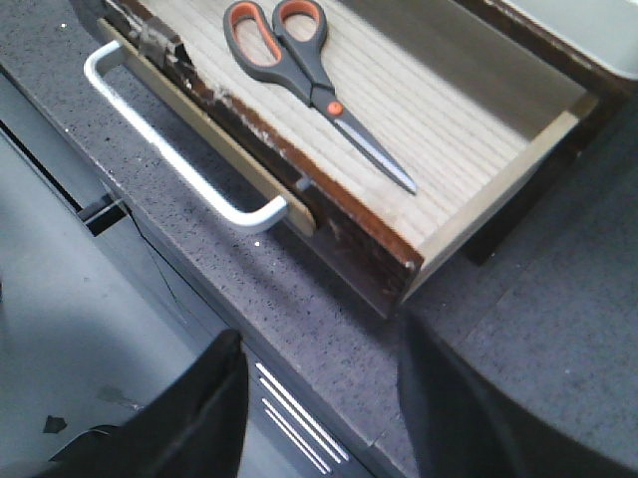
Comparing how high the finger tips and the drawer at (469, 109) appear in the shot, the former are lower.
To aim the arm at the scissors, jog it 1.8 cm to the left and 5.3 cm up.
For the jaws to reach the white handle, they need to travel 13.7 cm to the left, 6.2 cm up and 23.7 cm forward.
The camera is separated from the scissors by 34.3 cm.
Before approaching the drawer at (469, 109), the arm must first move 10.1 cm to the right and 2.8 cm up.
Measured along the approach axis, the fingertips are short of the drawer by 25.1 cm.
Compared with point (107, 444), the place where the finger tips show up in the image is higher.
